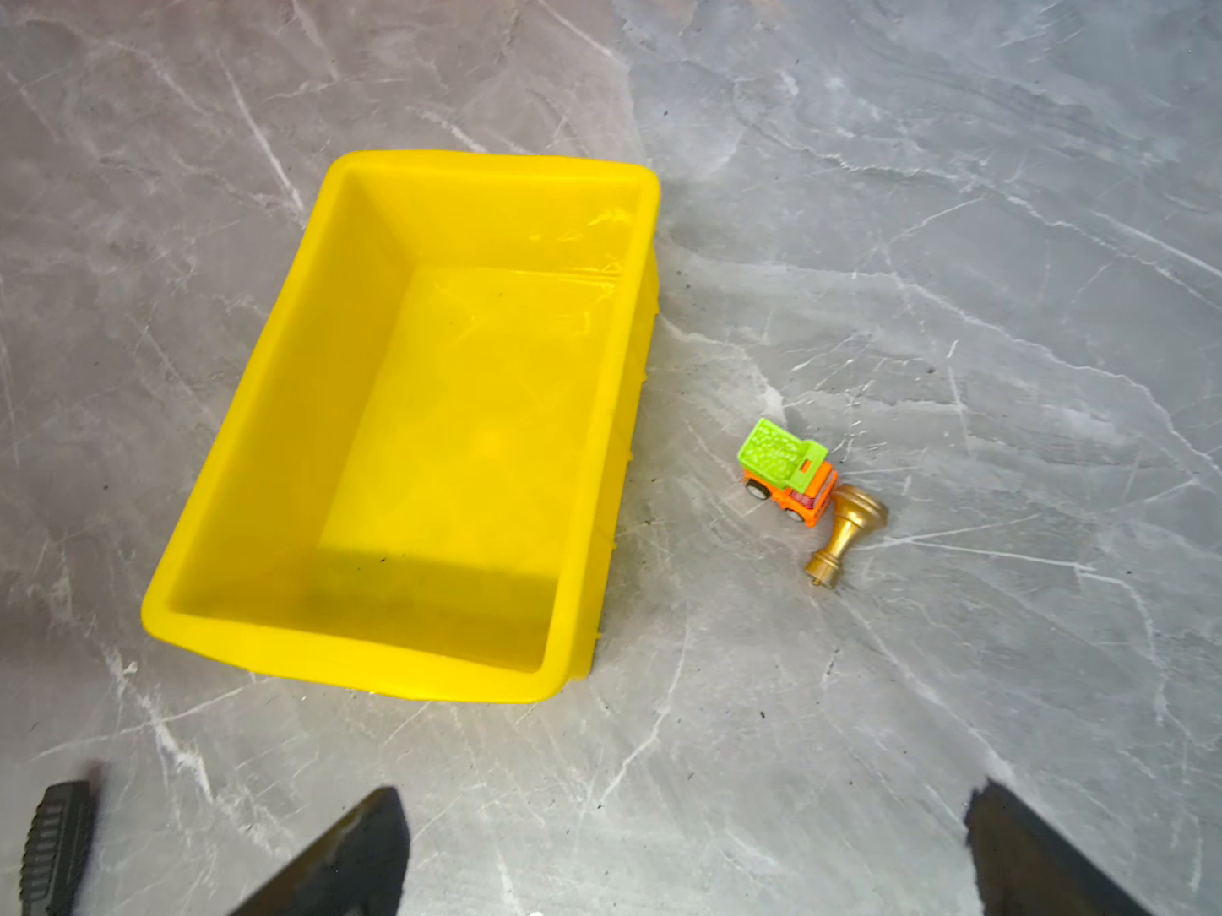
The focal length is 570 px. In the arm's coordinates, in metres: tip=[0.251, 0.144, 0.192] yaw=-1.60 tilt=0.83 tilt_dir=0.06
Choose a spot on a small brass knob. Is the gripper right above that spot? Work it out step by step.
Small brass knob: pixel (860, 515)
Spot straight below the gripper: (731, 764)
Gap right in the picture ~ 0.064 m
Gap up in the picture ~ 0.104 m
Picture right, in the arm's axes = (cos(yaw), sin(yaw)) = (cos(-1.60), sin(-1.60)) = (-0.029, -1.000)
Picture up, in the arm's axes = (-sin(yaw), cos(yaw)) = (1.000, -0.029)
Move = gap right * picture right + gap up * picture up = 0.064 * (-0.029, -1.000) + 0.104 * (1.000, -0.029) = (0.102, -0.067) m
Target = tip + move = (0.251, 0.144) + (0.102, -0.067) = (0.353, 0.077) m
Distance to move = sqrt(0.102**2 + (-0.067)**2) = 0.122 m
Lined up (within 0.02 m)? 0.122 >= 0.02, so no
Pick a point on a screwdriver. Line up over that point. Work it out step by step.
Screwdriver: pixel (61, 828)
Spot straight below the gripper: (731, 764)
Gap right in the picture ~ -0.313 m
Gap up in the picture ~ -0.031 m
Picture right, in the arm's axes = (cos(yaw), sin(yaw)) = (cos(-1.60), sin(-1.60)) = (-0.029, -1.000)
Picture up, in the arm's axes = (-sin(yaw), cos(yaw)) = (1.000, -0.029)
Move = gap right * picture right + gap up * picture up = -0.313 * (-0.029, -1.000) + (-0.031) * (1.000, -0.029) = (-0.022, 0.314) m
Target = tip + move = (0.251, 0.144) + (-0.022, 0.314) = (0.229, 0.458) m
Distance to move = sqrt((-0.022)**2 + 0.314**2) = 0.315 m
Lined up before moving (within 0.02 m)? 0.315 >= 0.02, so no
